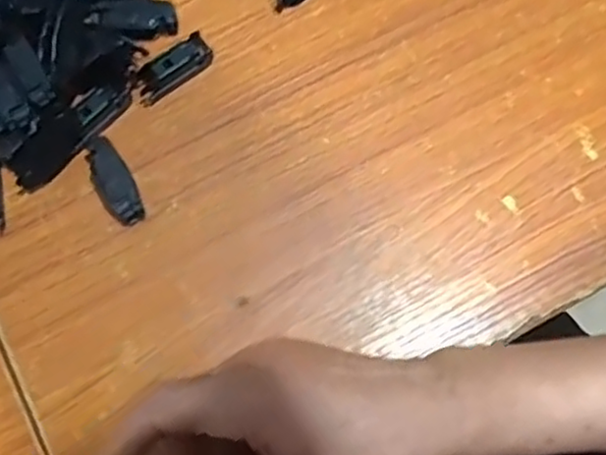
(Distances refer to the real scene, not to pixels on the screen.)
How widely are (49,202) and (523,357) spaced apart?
0.858ft

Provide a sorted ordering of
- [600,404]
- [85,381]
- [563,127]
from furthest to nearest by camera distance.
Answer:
[563,127] → [85,381] → [600,404]

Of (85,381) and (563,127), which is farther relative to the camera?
(563,127)

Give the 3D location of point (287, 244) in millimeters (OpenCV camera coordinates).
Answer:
(-9, 9, 380)

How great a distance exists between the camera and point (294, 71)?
404mm

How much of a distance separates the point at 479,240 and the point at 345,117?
0.103 metres

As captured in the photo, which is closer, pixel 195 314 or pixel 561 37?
pixel 195 314

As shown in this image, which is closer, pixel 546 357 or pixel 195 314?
pixel 546 357

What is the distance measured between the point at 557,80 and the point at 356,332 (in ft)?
0.618

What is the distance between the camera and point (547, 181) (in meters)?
0.385

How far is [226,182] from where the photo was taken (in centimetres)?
38.6

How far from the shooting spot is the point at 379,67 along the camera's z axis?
15.98 inches

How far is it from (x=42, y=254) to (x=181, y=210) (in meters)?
0.079

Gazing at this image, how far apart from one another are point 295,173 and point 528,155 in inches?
5.19

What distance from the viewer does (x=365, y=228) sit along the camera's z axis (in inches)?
15.10

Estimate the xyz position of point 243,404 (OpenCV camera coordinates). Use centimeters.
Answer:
(-2.3, 6.8, 26.4)

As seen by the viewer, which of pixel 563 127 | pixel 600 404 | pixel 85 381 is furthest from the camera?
pixel 563 127

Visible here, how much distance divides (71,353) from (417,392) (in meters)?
0.188

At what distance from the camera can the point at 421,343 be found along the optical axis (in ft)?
1.196

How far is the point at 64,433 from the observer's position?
0.350 m

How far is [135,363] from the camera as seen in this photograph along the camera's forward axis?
1.173 ft

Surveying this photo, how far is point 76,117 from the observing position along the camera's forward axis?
0.379m

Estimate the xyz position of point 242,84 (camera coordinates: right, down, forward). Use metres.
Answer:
(-0.036, -0.084, 0.406)
